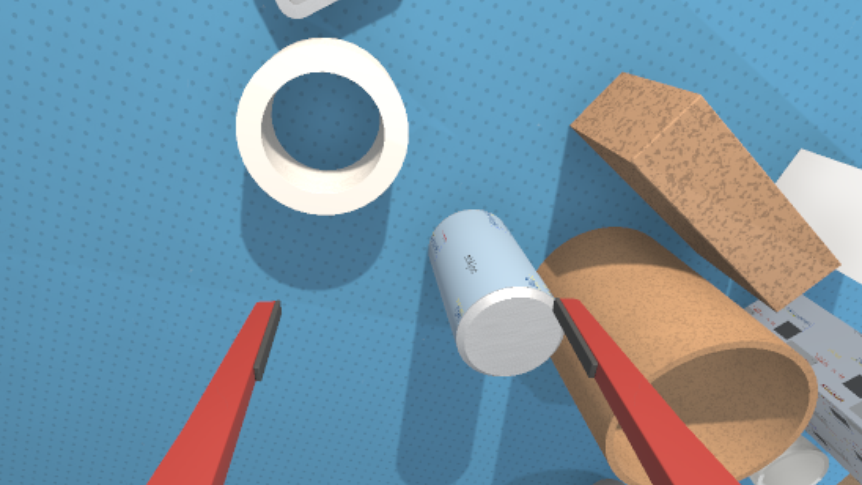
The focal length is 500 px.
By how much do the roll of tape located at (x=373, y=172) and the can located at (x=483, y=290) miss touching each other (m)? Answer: 0.064 m
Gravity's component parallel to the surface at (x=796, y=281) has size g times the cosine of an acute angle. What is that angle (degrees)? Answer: 90 deg
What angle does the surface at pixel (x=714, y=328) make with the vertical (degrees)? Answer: 0 deg
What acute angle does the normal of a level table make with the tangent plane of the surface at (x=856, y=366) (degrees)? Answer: 0 deg
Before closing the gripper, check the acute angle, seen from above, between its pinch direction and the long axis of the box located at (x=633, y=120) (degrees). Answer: 41 deg
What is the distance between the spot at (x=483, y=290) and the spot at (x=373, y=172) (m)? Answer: 0.102 m
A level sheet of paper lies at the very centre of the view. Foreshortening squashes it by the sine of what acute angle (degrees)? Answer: 62 deg
